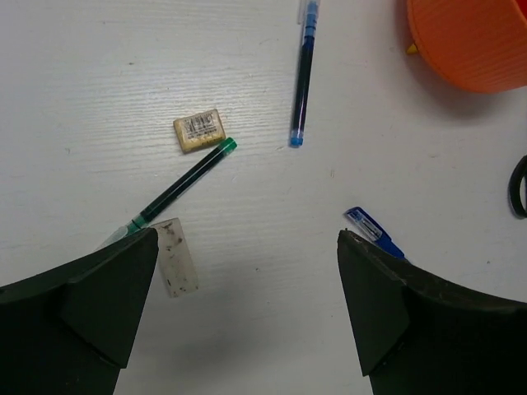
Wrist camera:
Q: left or right of the jaws: the blue pen at x=299, y=117
A: right
Q: Looking at the image, does the small yellow block at x=200, y=131 sit to the right of the end effector?
A: nope
